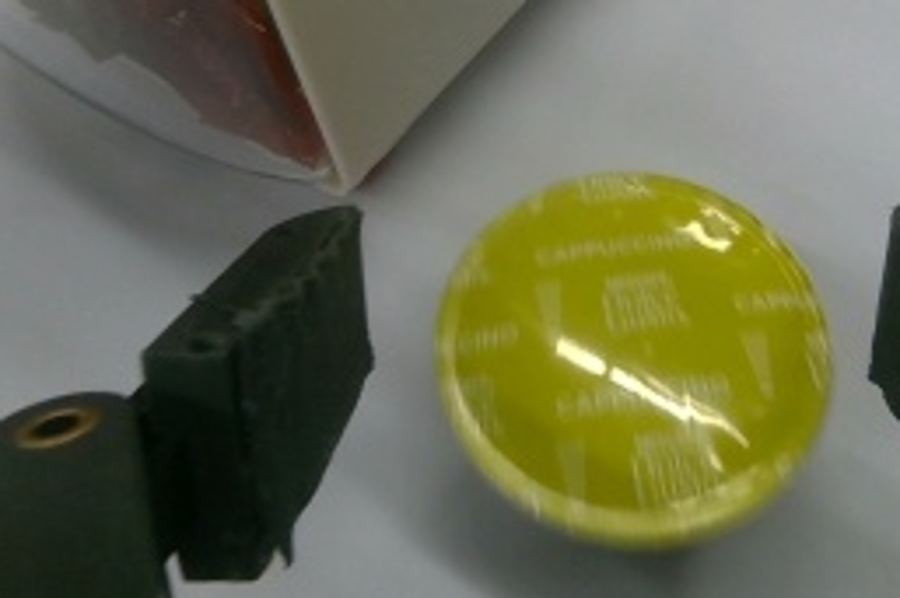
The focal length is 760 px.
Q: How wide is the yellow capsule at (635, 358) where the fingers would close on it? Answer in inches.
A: Roughly 2.1 inches.
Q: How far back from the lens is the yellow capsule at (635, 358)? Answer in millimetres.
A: Roughly 101 millimetres.
